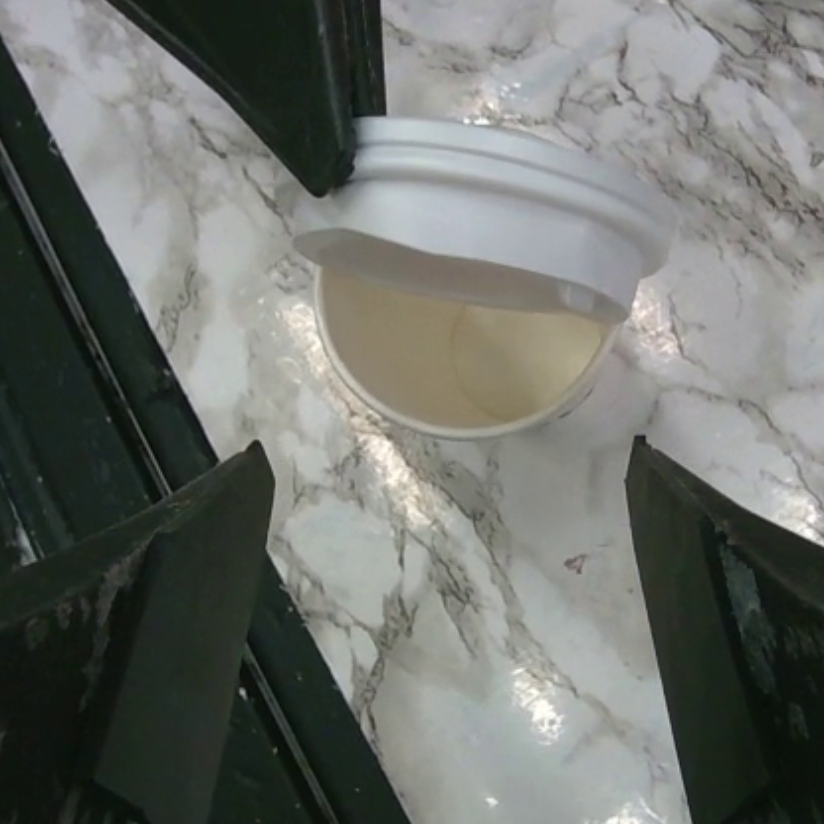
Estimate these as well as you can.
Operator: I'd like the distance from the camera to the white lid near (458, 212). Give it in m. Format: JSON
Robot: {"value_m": 0.138}
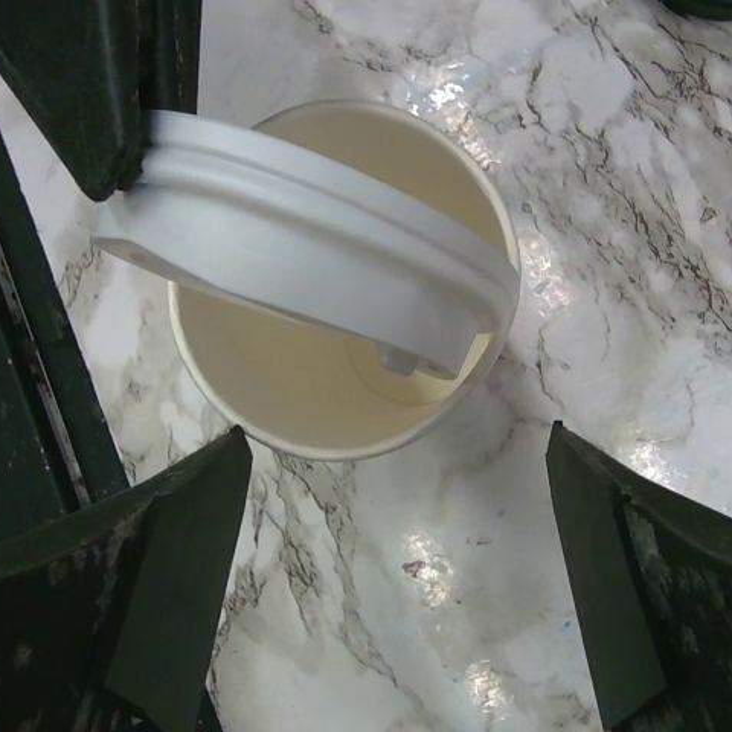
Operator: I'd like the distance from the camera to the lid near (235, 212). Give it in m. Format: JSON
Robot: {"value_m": 0.086}
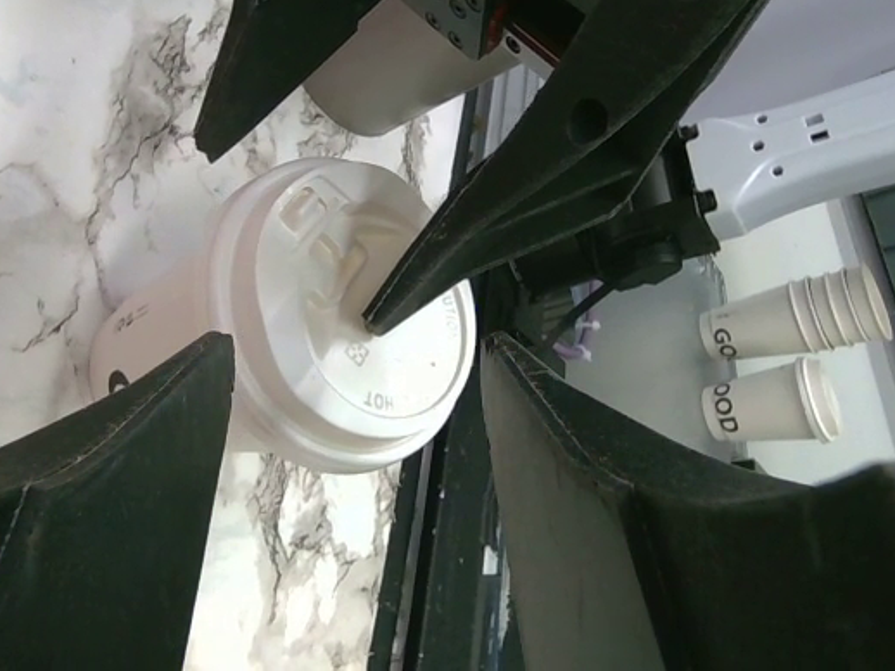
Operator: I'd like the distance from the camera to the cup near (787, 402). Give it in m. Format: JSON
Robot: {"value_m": 0.696}
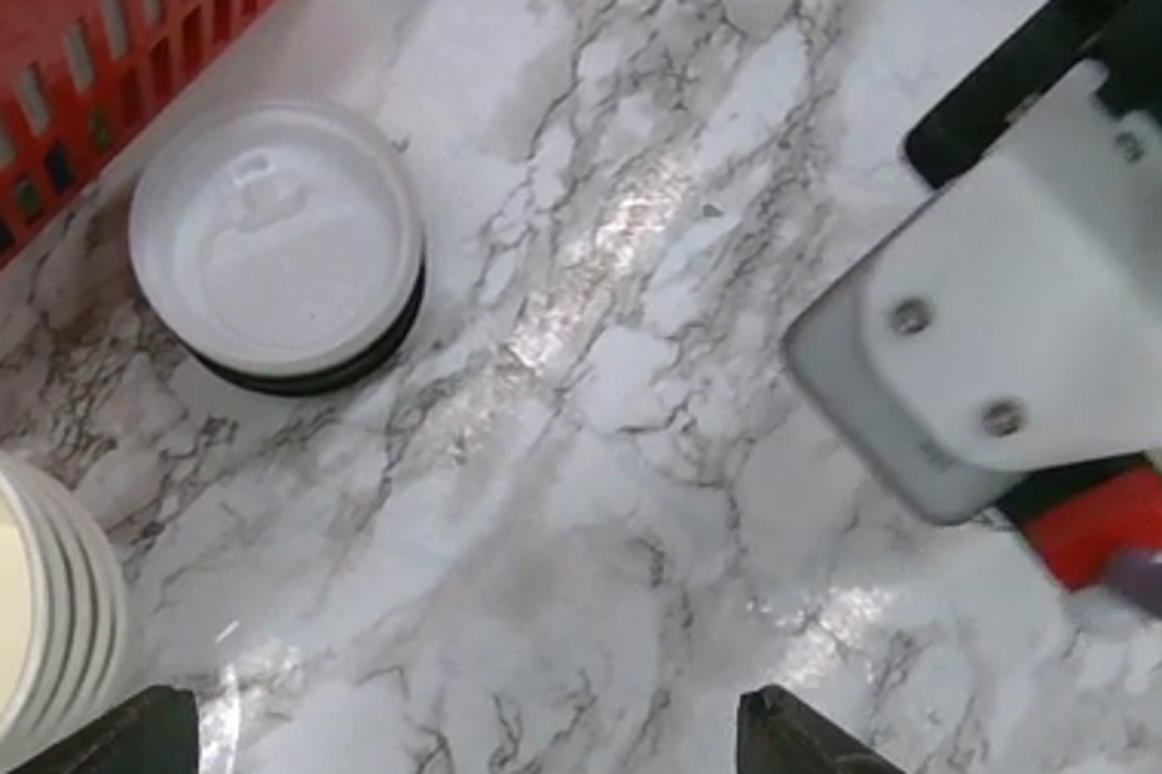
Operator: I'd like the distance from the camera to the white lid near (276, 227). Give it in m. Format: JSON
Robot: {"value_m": 0.394}
